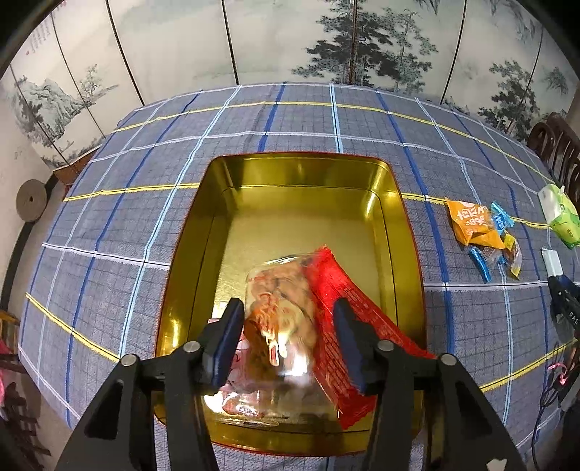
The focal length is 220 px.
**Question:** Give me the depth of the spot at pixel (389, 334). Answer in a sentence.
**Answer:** The depth of the spot at pixel (389, 334) is 106 mm.

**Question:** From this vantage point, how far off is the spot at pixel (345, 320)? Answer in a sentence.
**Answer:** In camera coordinates, the spot at pixel (345, 320) has a depth of 94 mm.

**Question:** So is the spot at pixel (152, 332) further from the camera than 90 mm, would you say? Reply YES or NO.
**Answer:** YES

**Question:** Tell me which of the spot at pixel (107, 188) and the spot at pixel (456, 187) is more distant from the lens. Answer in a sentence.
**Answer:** Comparing how far the spot at pixel (107, 188) and the spot at pixel (456, 187) are from the camera, the farther is the spot at pixel (107, 188).

